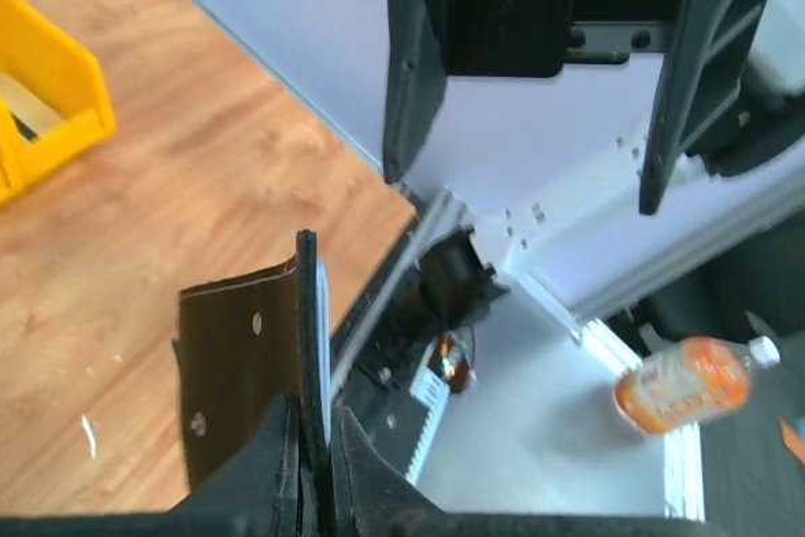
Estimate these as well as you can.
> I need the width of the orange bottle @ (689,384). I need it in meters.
Something like 0.11 m.
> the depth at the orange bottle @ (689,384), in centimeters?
I'd estimate 78 cm.
